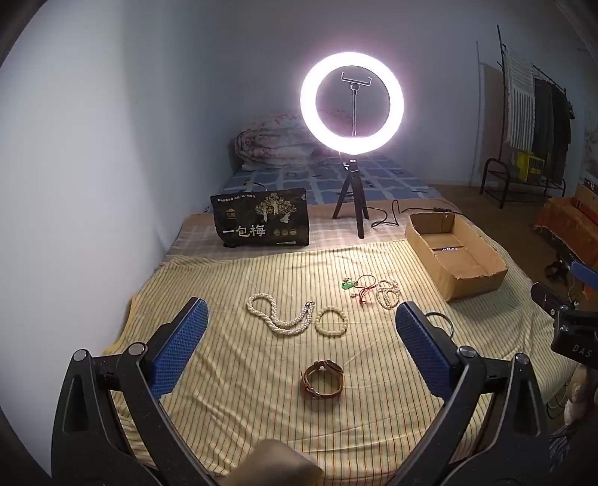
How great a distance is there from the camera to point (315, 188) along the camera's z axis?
0.984 m

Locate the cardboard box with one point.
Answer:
[475, 277]

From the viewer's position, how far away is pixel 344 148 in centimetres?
53.1

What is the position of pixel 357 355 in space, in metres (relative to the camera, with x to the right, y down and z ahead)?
(0.089, 0.184, 0.314)

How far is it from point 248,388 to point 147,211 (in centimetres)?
48.8

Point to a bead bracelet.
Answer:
(331, 322)

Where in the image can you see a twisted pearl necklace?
(272,323)

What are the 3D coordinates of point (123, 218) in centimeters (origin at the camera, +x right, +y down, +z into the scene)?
(-39.7, -4.0, 40.7)

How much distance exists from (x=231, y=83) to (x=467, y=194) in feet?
7.095

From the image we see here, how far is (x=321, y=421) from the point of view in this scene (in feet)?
0.746

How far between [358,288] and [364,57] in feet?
1.696

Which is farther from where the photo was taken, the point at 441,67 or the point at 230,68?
the point at 441,67

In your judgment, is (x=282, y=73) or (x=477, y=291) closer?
(x=477, y=291)

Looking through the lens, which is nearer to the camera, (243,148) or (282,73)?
(243,148)

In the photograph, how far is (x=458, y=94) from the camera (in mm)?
1429

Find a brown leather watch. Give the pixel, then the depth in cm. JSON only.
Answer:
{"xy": [321, 378], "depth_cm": 28.5}

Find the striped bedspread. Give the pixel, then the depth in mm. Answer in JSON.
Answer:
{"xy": [224, 393], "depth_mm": 266}

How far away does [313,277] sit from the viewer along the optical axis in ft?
1.561

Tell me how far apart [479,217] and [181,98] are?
193.6cm

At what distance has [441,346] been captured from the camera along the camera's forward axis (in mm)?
68

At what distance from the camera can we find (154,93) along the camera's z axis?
1.553 feet

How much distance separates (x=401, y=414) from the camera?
0.216m
